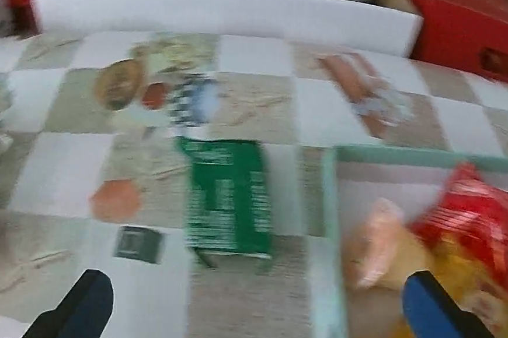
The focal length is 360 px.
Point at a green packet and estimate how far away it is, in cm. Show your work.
Location: (229, 200)
Edges: (188, 202), (268, 196)
Size in the image = sqrt((268 - 188)^2 + (202 - 196)^2) = 80 px
Actual size ≈ 4.0 cm
Depth = focal length * actual size / size in the image = 360 * 4.0 / 80 = 18.0 cm
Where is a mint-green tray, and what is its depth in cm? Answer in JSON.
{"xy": [372, 155], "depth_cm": 20.8}
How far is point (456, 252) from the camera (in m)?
0.15
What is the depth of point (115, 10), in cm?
31.1
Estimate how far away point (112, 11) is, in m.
0.31
